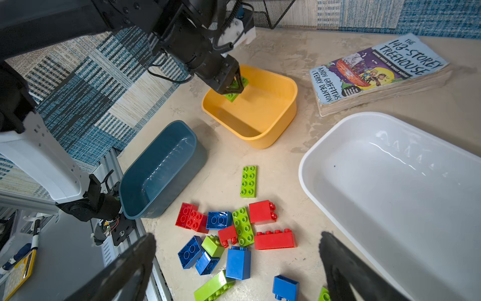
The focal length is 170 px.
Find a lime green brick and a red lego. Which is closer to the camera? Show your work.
Lime green brick: at (211, 245), depth ≈ 31.9 cm
Red lego: at (269, 240), depth ≈ 28.1 cm
Depths: 28.1 < 31.9
Closer to the camera: red lego
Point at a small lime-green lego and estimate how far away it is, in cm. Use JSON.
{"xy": [239, 214], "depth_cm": 34.1}
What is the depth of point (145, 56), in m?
0.663
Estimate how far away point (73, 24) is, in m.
0.212
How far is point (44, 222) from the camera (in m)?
0.670
